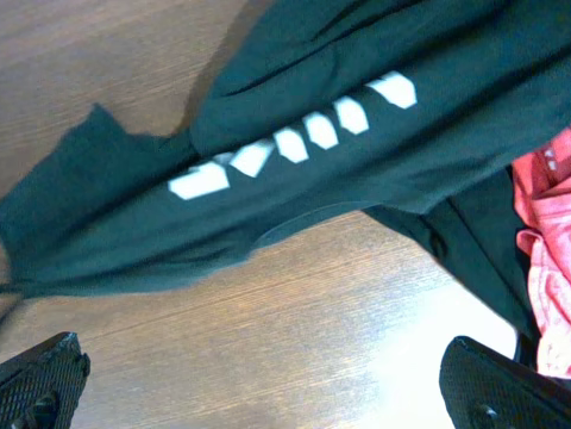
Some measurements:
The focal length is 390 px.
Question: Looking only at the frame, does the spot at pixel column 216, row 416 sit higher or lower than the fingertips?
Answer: In the frame, the spot at pixel column 216, row 416 appears lower than the fingertips.

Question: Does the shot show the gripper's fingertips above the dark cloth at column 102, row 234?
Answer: No.

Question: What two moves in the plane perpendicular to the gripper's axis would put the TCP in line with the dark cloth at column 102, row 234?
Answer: The alignment correction needed for the dark cloth at column 102, row 234 in the gripper's own frame is 0.165 metres to the left and 0.113 metres down.

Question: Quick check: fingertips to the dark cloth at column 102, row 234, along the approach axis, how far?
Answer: About 0.278 metres.

